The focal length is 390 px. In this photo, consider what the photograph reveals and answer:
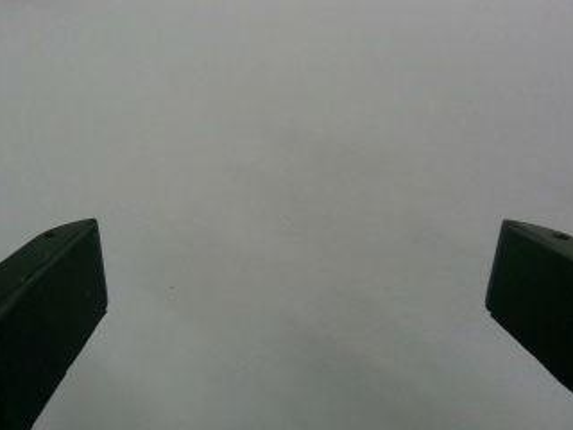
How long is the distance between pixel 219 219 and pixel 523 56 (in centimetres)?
20.1

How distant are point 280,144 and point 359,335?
0.11 metres

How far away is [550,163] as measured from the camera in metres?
0.20

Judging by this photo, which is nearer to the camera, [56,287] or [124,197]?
[56,287]

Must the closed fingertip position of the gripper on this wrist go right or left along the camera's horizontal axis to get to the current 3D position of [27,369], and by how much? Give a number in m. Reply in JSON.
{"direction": "left", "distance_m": 0.042}

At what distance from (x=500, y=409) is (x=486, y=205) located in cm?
8.8

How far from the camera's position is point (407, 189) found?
0.20 metres

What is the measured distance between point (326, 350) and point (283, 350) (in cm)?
1.7

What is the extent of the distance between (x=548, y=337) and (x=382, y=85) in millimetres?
182

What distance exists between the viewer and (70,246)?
0.07m

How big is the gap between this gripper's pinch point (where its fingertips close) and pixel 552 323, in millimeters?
63

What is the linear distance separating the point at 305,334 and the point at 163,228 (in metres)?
0.09

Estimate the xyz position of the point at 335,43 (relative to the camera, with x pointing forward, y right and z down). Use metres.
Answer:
(0.254, 0.031, -0.111)

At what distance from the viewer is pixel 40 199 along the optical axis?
201 millimetres

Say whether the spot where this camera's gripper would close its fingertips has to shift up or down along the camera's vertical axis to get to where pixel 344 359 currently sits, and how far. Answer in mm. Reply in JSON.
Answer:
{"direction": "down", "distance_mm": 49}

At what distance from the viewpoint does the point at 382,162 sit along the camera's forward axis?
20.4 centimetres

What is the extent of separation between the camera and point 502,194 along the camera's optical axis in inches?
7.53

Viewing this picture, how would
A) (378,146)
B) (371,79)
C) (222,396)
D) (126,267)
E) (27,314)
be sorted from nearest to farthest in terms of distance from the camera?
(27,314)
(222,396)
(126,267)
(378,146)
(371,79)

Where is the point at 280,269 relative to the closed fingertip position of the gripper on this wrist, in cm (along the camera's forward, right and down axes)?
(6.4, -0.3, 1.6)

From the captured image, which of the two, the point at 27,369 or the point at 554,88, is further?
the point at 554,88

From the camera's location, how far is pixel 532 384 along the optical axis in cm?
15.0

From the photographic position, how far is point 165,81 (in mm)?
246

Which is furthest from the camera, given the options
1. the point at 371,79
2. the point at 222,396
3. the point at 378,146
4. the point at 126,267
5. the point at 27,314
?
the point at 371,79

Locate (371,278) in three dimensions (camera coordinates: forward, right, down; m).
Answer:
(0.173, 0.037, 0.028)

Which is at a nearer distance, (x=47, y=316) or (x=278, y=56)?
(x=47, y=316)

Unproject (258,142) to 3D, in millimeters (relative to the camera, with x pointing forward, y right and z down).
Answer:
(214, -16, -40)

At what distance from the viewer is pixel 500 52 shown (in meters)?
0.24
